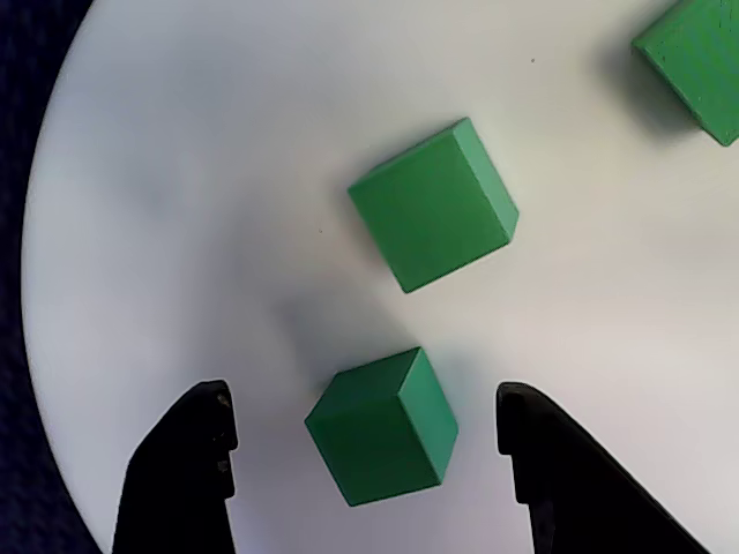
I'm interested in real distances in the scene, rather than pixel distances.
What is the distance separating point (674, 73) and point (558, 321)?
56 mm

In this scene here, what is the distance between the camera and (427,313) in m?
0.130

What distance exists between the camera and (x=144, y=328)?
0.484 feet

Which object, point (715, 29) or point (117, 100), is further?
point (117, 100)

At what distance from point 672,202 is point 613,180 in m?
0.013

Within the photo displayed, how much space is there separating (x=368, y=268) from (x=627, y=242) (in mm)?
52

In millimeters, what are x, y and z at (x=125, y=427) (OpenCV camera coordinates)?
(-81, 43, 156)

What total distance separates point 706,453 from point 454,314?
0.220 ft

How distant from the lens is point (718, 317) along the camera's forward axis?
0.380 ft

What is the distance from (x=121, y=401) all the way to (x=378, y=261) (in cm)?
8.6

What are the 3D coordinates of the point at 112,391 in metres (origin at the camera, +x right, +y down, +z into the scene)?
(-0.083, 0.033, 0.153)

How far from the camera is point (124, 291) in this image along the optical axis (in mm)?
145

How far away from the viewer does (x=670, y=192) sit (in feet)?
0.366

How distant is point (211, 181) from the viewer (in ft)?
0.432

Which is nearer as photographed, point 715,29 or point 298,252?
point 715,29

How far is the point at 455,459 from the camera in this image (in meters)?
0.139

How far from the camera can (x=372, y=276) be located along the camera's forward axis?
130 mm

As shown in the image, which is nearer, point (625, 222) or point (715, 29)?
point (715, 29)

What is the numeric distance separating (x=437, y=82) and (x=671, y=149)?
4.6 cm

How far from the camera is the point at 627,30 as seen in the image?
10.4 cm

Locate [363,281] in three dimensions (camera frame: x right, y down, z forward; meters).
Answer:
(-0.011, 0.002, 0.131)
